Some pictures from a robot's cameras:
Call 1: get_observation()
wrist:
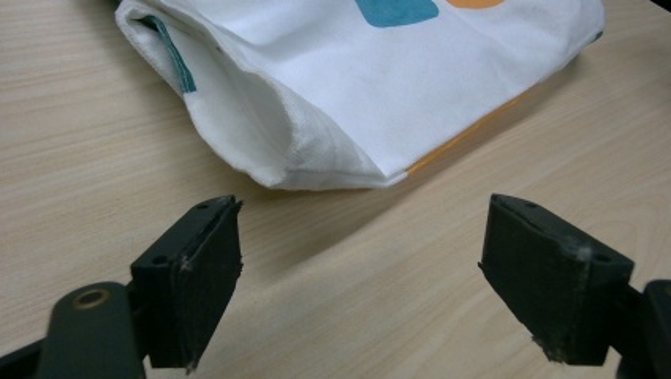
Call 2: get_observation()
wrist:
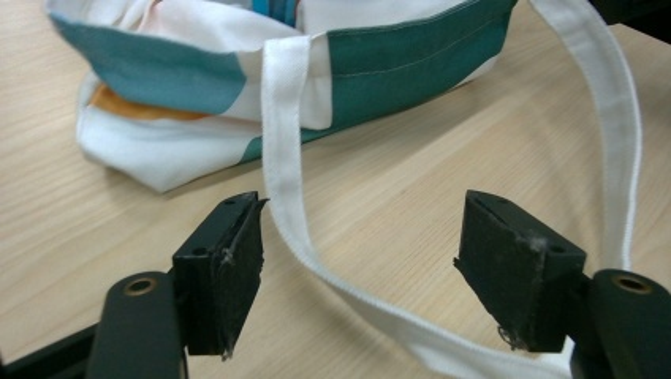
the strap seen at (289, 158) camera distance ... 0.163 m
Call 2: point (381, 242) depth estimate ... 0.187 m
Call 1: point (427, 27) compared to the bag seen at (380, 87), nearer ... the bag seen at (380, 87)
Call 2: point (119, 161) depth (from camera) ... 0.178 m
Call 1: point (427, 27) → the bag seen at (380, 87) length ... 0.068 m
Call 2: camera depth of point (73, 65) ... 0.251 m
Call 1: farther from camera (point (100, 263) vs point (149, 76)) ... point (149, 76)
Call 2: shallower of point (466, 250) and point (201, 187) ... point (466, 250)
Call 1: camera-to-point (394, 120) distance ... 0.178 m
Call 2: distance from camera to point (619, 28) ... 0.402 m
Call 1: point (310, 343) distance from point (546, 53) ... 0.242 m
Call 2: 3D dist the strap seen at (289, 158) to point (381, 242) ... 0.068 m
